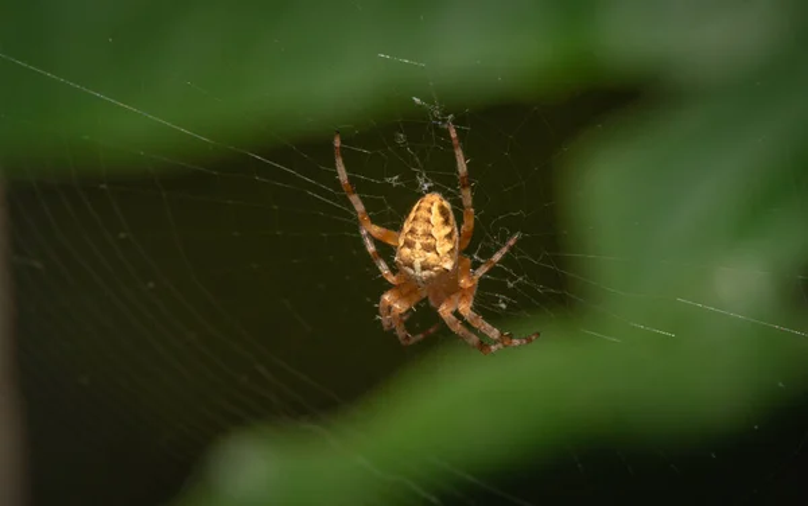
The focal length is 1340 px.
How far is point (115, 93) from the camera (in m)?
0.101
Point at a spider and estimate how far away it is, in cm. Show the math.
Position in the image: (431, 261)
Edges: (337, 132), (482, 353)
Apparent span = sqrt((482 - 337)^2 + (353 - 132)^2) = 264 px
Actual span: about 2.5 cm
Depth = focal length * actual span / apparent span = 1340 * 2.5 / 264 = 12.7 cm
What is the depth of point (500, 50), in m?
0.095
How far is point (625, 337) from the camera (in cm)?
9.4
